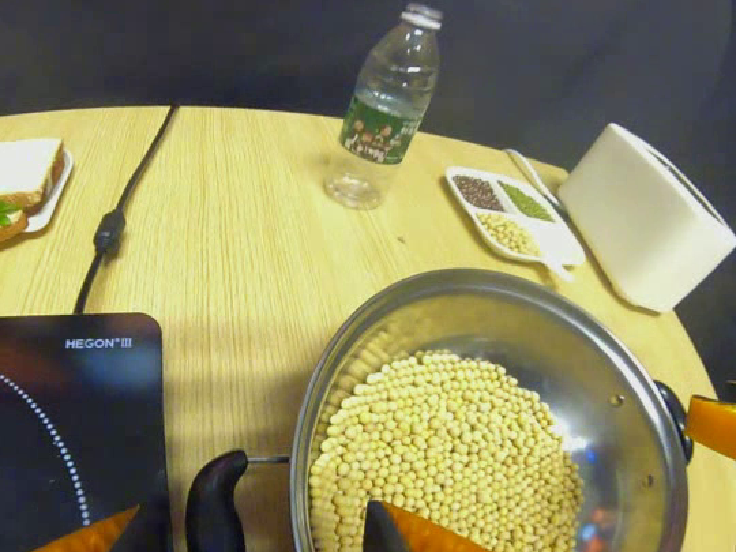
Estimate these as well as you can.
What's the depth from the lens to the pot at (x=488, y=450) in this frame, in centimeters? 23.2 cm.
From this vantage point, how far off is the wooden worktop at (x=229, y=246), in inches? 12.1 in.
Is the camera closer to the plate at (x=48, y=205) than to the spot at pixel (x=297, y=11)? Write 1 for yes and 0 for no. 1
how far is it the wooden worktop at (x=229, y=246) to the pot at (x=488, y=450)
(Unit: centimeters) 23.6 cm.
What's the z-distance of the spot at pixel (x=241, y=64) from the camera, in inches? 18.4 in.
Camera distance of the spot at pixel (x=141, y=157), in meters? 0.368 m.
